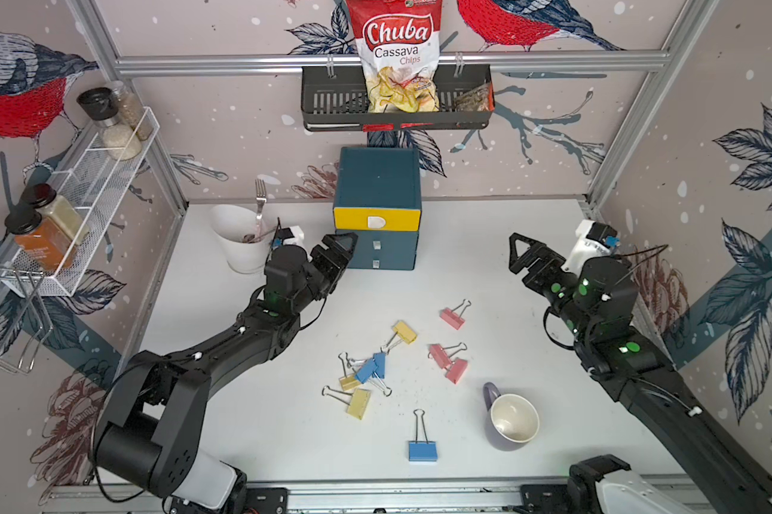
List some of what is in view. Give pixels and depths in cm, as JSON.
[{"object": "blue binder clip", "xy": [369, 366], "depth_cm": 90.5}, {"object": "yellow top drawer", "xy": [343, 218], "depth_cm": 93.2}, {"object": "yellow spice jar", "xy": [58, 209], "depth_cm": 67.6}, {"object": "metal fork", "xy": [261, 185], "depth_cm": 103.4}, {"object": "brown spice jar", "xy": [130, 109], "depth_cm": 86.1}, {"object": "chrome wire rack", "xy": [30, 365], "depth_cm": 64.5}]
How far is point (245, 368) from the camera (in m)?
0.589
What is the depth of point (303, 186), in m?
1.250
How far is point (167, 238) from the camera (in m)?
1.215
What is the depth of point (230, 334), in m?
0.585
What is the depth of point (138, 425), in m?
0.463
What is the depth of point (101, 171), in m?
0.858
